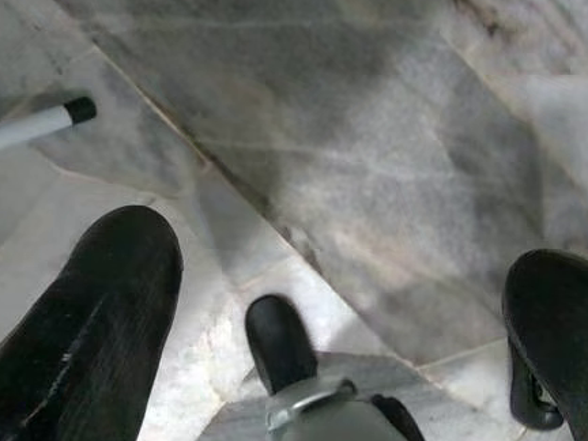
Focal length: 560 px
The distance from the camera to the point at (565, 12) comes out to 67 cm.
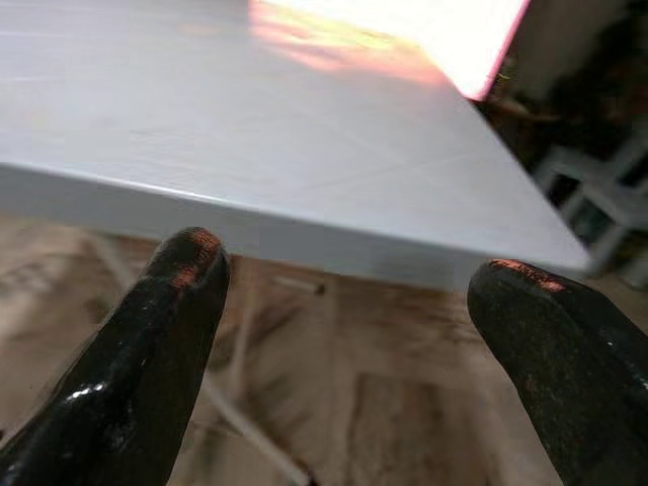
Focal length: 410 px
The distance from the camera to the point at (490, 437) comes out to 94 cm.
